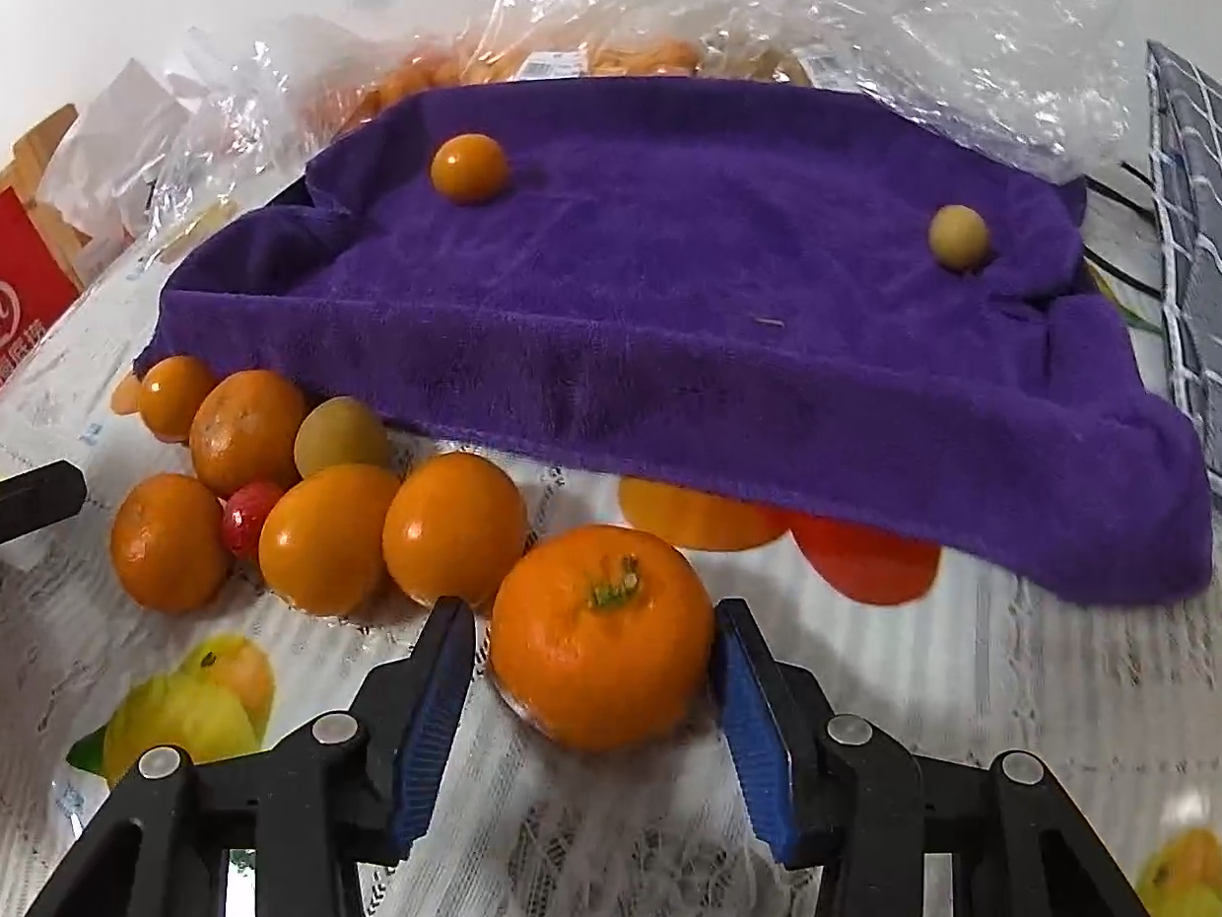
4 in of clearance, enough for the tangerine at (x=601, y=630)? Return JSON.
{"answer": true}
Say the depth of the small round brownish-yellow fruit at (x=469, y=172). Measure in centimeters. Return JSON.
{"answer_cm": 24.3}
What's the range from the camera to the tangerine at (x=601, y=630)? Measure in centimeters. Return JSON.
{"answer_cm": 9.8}
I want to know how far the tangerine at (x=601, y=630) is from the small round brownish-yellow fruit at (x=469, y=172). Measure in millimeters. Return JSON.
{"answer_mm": 219}
